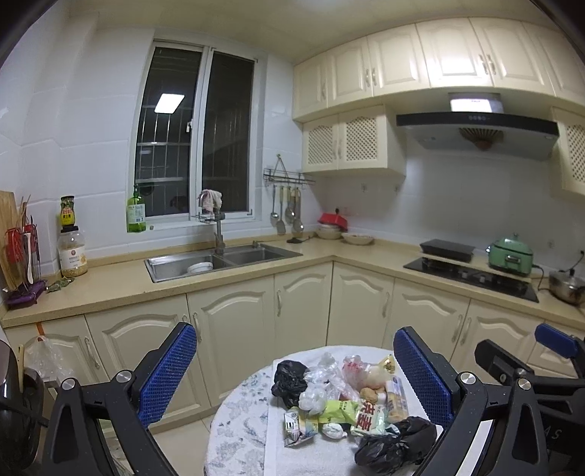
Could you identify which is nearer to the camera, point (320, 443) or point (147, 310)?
point (320, 443)

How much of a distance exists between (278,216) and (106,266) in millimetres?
1256

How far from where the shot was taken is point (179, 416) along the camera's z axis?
89.5 centimetres

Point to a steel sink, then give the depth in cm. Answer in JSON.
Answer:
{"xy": [221, 261], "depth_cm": 125.8}

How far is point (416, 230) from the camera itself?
155.1cm

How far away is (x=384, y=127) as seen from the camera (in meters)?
1.34

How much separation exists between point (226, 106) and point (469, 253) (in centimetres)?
180.6

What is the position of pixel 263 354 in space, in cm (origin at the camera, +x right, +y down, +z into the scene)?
(-16.1, 62.2, 120.0)

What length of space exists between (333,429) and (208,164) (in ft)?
5.41

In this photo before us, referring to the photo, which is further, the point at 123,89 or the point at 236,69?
the point at 236,69

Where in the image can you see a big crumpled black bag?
[395,441]

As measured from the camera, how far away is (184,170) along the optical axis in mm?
1485

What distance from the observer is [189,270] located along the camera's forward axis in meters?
1.10

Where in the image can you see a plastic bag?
[46, 358]

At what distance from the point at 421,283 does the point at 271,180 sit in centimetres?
126.2

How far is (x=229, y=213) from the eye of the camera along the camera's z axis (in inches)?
66.50

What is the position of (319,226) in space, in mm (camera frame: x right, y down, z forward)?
(224, -92, 2011)

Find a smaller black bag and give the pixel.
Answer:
(289, 378)

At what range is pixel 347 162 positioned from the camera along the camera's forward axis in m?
1.60

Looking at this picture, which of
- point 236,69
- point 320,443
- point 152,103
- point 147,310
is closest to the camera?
point 320,443

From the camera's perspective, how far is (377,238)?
180.5 centimetres
